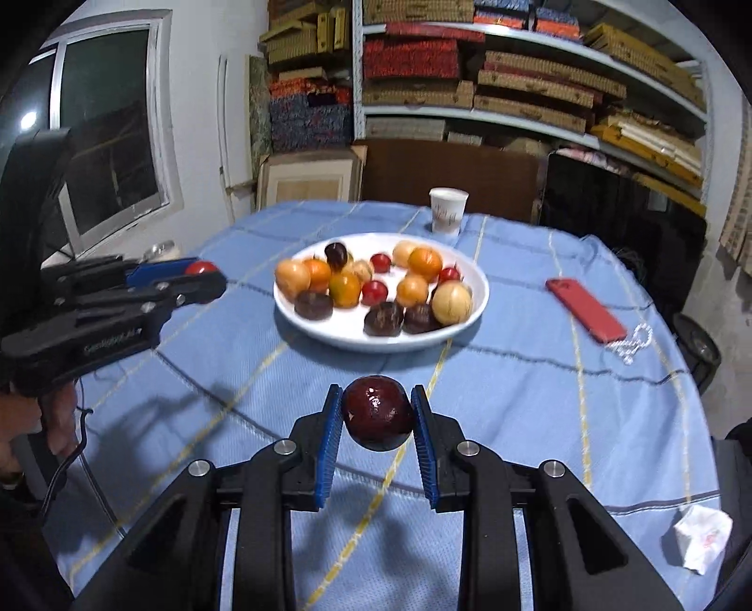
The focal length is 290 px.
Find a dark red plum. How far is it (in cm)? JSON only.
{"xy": [376, 412], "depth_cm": 10.5}
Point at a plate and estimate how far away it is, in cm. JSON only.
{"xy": [339, 336], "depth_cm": 24.7}
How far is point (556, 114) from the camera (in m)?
0.840
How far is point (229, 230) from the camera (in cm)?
56.2
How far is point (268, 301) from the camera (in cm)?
36.1
